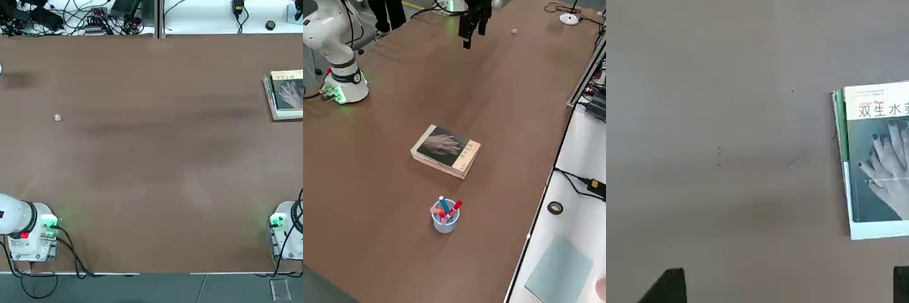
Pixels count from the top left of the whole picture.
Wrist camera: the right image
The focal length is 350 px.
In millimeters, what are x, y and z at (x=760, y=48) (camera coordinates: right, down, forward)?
(5, -168, 579)

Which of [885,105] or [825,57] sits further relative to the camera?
[825,57]

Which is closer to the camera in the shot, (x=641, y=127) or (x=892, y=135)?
(x=892, y=135)

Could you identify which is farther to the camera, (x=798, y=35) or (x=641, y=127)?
(x=641, y=127)

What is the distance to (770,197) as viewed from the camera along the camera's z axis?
1.976ft

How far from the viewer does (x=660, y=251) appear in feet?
2.125

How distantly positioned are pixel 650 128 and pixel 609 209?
0.162 meters

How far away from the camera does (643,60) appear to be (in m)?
0.617

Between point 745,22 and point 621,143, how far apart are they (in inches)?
11.53

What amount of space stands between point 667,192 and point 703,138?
11.5 centimetres

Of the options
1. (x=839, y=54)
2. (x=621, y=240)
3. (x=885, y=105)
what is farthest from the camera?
(x=621, y=240)

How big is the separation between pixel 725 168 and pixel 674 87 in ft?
0.527

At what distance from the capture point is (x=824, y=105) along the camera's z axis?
1.873 feet

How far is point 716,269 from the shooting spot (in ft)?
2.077

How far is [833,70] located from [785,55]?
3.24 inches

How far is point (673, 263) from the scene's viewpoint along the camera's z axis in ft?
2.120

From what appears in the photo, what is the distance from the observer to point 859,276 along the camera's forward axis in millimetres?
588

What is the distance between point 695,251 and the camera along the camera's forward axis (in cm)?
63.6

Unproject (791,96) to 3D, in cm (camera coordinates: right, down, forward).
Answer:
(5.6, -9.0, 57.9)

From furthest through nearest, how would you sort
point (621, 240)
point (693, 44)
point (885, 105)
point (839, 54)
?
point (621, 240) → point (693, 44) → point (839, 54) → point (885, 105)

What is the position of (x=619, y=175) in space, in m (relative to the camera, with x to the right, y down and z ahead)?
(-0.234, 0.040, 0.646)

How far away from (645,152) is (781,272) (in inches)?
12.25

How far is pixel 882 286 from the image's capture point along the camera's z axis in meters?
0.583
